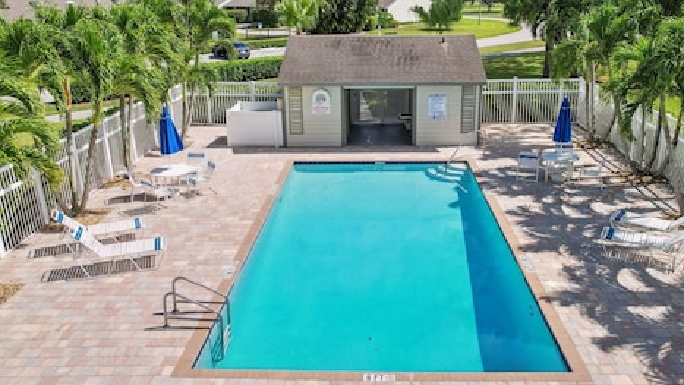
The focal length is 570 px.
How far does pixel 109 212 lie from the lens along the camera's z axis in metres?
13.8

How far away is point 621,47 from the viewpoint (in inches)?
519

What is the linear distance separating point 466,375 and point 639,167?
10844 mm

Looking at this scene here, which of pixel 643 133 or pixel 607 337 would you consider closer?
pixel 607 337

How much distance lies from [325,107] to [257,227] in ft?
24.5

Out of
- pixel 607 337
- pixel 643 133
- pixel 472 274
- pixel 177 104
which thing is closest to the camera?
pixel 607 337

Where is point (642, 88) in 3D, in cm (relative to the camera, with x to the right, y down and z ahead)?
(672, -233, 1243)

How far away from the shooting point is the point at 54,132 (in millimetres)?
9570

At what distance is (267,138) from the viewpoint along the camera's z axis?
64.5 ft

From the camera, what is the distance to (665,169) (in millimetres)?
14779

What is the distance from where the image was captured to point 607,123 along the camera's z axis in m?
19.2

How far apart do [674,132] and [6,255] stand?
621 inches

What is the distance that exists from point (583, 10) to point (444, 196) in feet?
30.1

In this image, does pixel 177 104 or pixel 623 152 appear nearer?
pixel 623 152

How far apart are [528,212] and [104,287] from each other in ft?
29.3

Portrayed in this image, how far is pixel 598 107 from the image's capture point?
19.9 m

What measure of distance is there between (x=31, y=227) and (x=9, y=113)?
3.96m

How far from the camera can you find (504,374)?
7402 mm

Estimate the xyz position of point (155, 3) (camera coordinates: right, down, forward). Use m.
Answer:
(-6.10, -6.23, 19.13)

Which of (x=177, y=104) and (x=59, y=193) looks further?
(x=177, y=104)

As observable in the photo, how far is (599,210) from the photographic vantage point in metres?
13.0

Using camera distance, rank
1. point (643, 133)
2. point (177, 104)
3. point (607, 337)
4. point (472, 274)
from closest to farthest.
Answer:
point (607, 337) < point (472, 274) < point (643, 133) < point (177, 104)

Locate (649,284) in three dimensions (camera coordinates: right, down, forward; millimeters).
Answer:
(5210, 1563, 9473)
